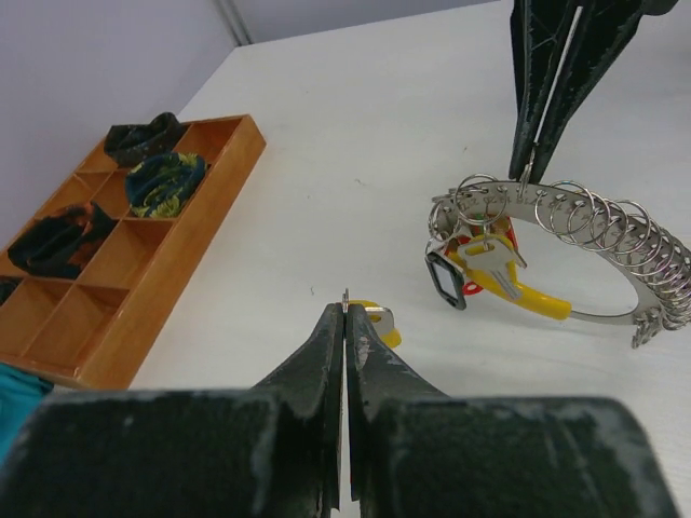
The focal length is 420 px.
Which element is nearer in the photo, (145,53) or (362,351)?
(362,351)

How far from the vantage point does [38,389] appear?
383 millimetres

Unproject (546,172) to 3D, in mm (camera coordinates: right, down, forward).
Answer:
(174, -77, 373)

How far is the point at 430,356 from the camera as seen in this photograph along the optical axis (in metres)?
0.303

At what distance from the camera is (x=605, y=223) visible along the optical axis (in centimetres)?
16.7

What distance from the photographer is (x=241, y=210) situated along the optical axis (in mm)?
480

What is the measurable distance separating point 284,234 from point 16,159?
0.369 metres

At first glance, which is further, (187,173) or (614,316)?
(187,173)

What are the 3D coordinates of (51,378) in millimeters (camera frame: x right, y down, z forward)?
(-264, 105, 365)

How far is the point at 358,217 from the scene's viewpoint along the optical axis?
0.412 metres

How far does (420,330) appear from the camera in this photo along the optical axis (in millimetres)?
318

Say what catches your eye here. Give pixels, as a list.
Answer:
- keyring (537,302)

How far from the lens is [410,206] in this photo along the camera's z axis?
0.399 m

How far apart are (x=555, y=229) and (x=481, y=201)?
0.033 meters

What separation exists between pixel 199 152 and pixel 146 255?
0.506ft

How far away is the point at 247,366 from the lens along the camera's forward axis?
1.140 feet

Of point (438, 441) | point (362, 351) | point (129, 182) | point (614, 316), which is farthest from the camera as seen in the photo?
point (129, 182)

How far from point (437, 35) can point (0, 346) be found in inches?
25.24
